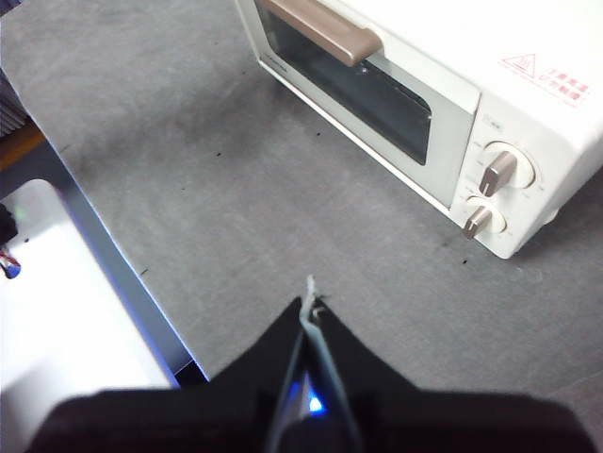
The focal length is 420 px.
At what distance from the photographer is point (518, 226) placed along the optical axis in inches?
12.46

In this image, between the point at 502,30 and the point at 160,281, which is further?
the point at 160,281

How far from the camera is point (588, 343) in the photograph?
36.2 cm

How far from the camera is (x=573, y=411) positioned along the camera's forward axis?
1.128 feet

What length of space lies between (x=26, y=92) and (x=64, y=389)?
430 millimetres

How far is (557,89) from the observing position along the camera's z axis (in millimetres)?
232

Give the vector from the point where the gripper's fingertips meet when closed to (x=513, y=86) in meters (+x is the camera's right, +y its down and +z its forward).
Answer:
(0.114, -0.103, 0.104)

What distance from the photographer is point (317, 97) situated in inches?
17.97

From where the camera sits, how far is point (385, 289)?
1.345ft

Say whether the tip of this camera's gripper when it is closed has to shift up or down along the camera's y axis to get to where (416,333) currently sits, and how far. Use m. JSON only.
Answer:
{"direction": "down", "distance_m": 0.073}

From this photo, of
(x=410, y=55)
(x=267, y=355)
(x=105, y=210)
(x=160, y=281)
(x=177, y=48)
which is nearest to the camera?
(x=267, y=355)

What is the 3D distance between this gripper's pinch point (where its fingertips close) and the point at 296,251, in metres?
0.31

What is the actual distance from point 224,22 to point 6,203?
1.218 feet

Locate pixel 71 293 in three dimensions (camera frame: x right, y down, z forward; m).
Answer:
(-0.257, 0.073, 0.461)

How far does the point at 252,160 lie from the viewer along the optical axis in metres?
0.50

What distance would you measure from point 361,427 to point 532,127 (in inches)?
8.75

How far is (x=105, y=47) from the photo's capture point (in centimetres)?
62.0

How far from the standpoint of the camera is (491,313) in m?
0.39

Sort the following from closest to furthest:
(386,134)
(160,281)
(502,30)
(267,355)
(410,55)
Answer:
(267,355) → (502,30) → (410,55) → (386,134) → (160,281)

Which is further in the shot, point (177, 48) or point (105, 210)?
point (177, 48)

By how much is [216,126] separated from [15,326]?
31.1 centimetres

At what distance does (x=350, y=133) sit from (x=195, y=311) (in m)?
0.24

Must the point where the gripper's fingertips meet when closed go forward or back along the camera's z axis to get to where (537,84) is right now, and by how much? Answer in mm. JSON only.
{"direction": "forward", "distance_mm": 102}

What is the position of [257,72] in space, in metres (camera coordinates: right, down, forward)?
(-0.067, -0.198, 0.553)

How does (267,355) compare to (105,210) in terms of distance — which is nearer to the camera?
(267,355)

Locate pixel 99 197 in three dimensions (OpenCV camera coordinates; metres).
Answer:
(-0.250, -0.033, 0.509)

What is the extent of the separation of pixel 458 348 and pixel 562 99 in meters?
0.23
